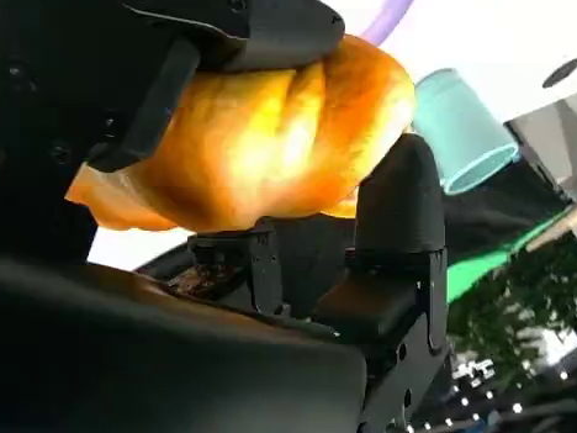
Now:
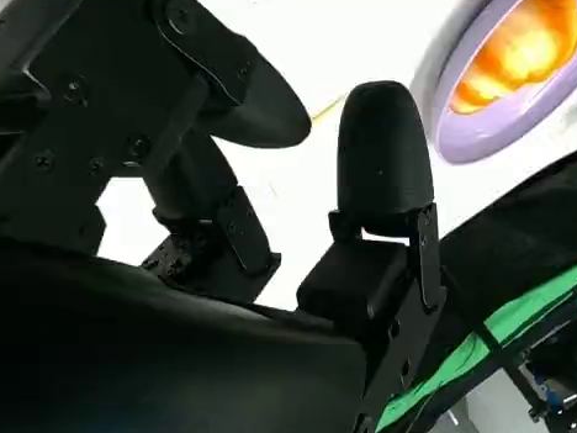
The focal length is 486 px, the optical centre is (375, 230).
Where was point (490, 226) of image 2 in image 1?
[316, 228]
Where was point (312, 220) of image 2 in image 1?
out of view
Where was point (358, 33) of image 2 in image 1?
out of view
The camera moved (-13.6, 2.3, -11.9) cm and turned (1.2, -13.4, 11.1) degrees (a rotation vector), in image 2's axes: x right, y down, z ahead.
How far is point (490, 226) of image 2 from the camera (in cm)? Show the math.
Match in image 1: (316, 228)
Lens distortion: small
Corrected for the turn = (316, 228) rotated by (-1.2, 13.4, -11.1) degrees = (431, 239)
Shift in x = 431 - 490 = -59 px
Pixels from centre = 431 - 375 = 56 px
Depth = (focal length × move right - pixels from centre × move ahead) / shift = (486 × (-13.6) - 56 × (-11.9)) / (-59) = (-6609.6 - (-666.4)) / (-59) = -5943.2 / (-59) = 100.7 cm
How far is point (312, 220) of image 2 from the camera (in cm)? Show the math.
Match in image 1: out of view, so can't triangulate
Estimated depth ≈ 38.9 cm
